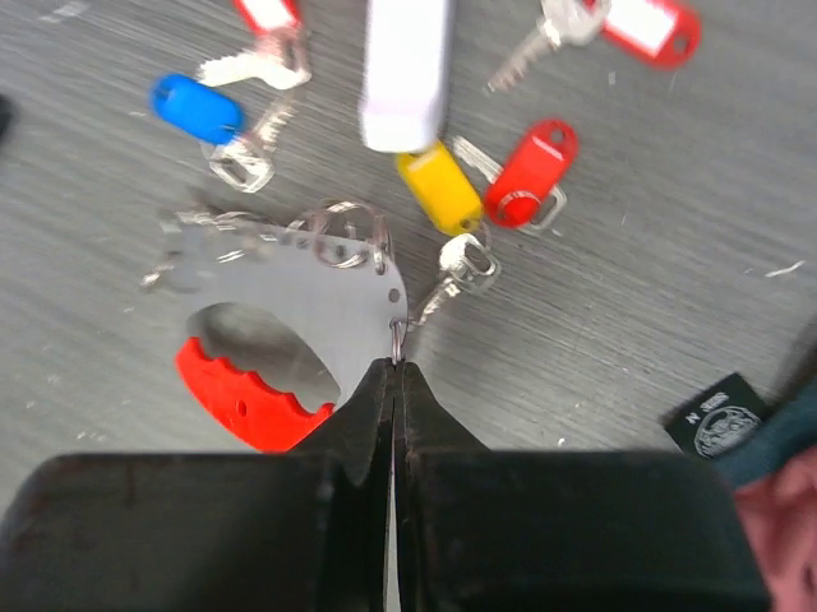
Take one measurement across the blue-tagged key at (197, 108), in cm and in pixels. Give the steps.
Actual span ~ 2.2 cm
Edge pixels: (186, 131), (209, 87)
Span in the image = sqrt((209 - 186)**2 + (131 - 87)**2) = 50 px
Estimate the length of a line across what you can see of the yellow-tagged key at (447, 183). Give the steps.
Actual span ~ 2.2 cm
Edge pixels: (420, 202), (463, 173)
Span in the image = sqrt((463 - 420)**2 + (202 - 173)**2) = 52 px
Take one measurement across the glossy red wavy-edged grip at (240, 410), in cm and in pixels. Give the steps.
Actual span ~ 2.7 cm
Edge pixels: (230, 432), (258, 374)
Span in the image = sqrt((258 - 230)**2 + (432 - 374)**2) = 64 px
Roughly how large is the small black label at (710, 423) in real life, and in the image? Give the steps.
Actual span ~ 3.6 cm
Edge pixels: (679, 445), (756, 394)
Span in the image = sqrt((756 - 679)**2 + (445 - 394)**2) = 92 px
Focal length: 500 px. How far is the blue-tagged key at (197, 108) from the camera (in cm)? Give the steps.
Distance = focal length * actual span / span in the image = 500 * 2.2 / 50 = 22.0 cm
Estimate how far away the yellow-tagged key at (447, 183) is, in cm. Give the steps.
Distance = focal length * actual span / span in the image = 500 * 2.2 / 52 = 21.2 cm
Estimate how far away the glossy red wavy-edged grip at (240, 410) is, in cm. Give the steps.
Distance = focal length * actual span / span in the image = 500 * 2.7 / 64 = 21.1 cm
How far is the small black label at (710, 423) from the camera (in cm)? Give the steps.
Distance = focal length * actual span / span in the image = 500 * 3.6 / 92 = 19.6 cm
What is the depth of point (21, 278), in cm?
26.3
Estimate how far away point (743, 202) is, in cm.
19.4
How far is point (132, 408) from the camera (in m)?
0.259
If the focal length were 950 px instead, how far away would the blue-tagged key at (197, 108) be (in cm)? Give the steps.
Distance = focal length * actual span / span in the image = 950 * 2.2 / 50 = 41.8 cm
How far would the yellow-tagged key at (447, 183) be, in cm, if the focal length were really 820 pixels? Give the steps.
Distance = focal length * actual span / span in the image = 820 * 2.2 / 52 = 34.7 cm
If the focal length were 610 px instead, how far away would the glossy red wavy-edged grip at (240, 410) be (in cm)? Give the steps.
Distance = focal length * actual span / span in the image = 610 * 2.7 / 64 = 25.7 cm
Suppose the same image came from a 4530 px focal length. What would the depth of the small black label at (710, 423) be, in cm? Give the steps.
Distance = focal length * actual span / span in the image = 4530 * 3.6 / 92 = 177.3 cm
